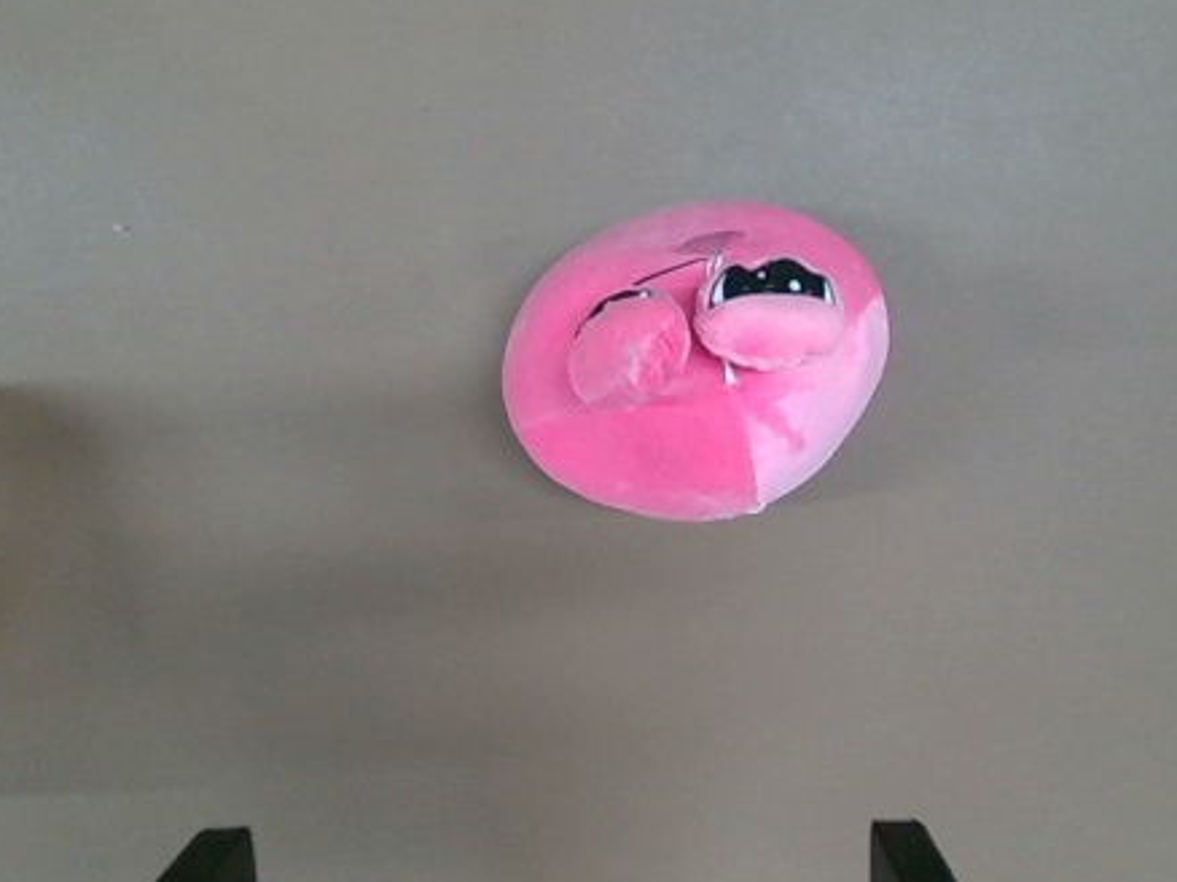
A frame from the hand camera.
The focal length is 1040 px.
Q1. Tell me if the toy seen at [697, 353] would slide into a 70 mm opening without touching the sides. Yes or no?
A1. No.

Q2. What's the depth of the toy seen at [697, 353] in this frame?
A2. 422 mm.

